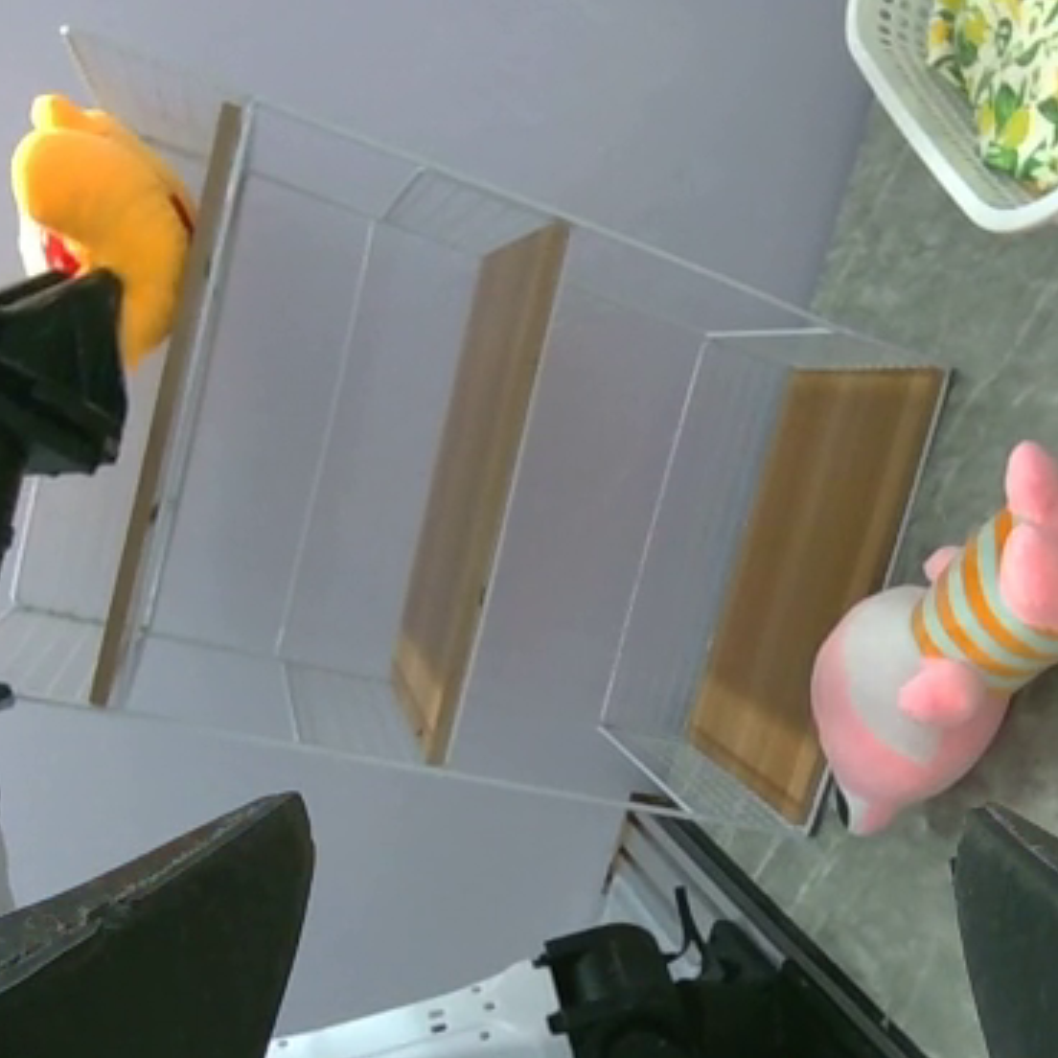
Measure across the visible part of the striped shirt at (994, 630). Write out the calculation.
Actual span ≈ 6.4 cm
Endpoints: (952, 561), (1025, 682)
Span in the image = √((1025 - 952)² + (682 - 561)²) = 141 px
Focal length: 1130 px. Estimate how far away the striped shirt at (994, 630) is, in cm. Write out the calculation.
Distance from the camera = focal length × actual span / span in the image = 1130 × 6.4 / 141 = 51.3 cm
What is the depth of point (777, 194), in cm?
84.6
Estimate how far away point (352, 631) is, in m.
0.779
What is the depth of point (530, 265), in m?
0.599
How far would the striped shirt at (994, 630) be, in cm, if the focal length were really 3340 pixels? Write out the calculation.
Distance from the camera = focal length × actual span / span in the image = 3340 × 6.4 / 141 = 151.6 cm
